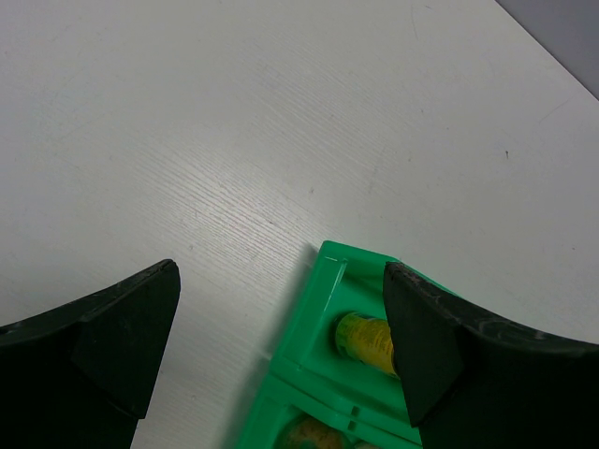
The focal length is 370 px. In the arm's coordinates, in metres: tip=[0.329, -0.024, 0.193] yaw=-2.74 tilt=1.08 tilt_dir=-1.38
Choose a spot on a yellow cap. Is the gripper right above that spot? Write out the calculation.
Yellow cap: pixel (365, 341)
Going straight down, the gripper lands at: (213, 277)
Offset right in the picture ~ 0.111 m
Offset up in the picture ~ -0.050 m
Picture right, in the arm's axes = (cos(yaw), sin(yaw)) = (cos(-2.74), sin(-2.74)) = (-0.920, -0.391)
Picture up, in the arm's axes = (-sin(yaw), cos(yaw)) = (0.391, -0.920)
Move = offset right * picture right + offset up * picture up = 0.111 * (-0.920, -0.391) + (-0.050) * (0.391, -0.920) = (-0.122, 0.003) m
Target = tip + move = (0.329, -0.024) + (-0.122, 0.003) = (0.207, -0.021) m
Length of the move = sqrt((-0.122)**2 + 0.003**2) = 0.122 m
Lined up (within 0.02 m)? 0.122 >= 0.02, so no
